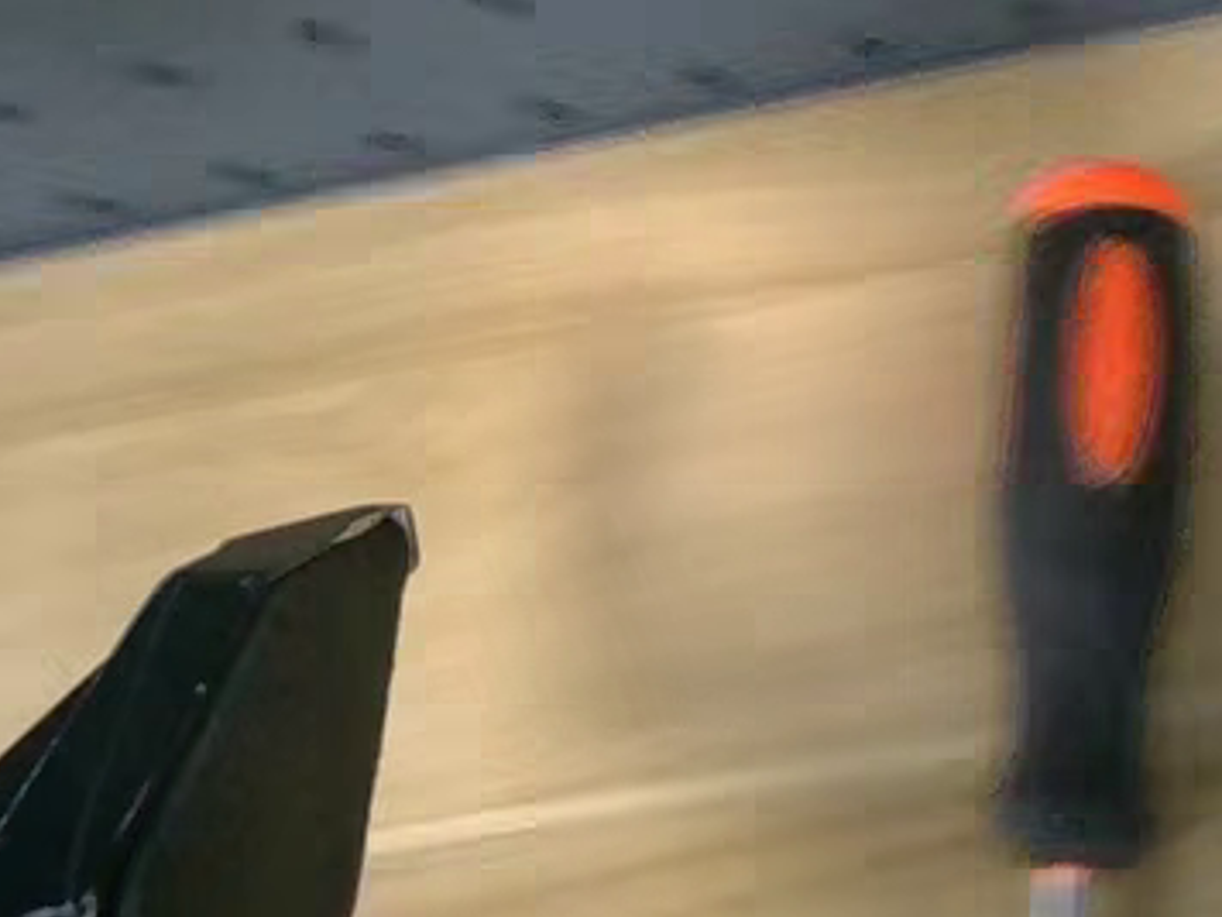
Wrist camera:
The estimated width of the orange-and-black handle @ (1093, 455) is 2.1 cm.
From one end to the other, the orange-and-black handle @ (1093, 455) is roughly 8.5 cm.
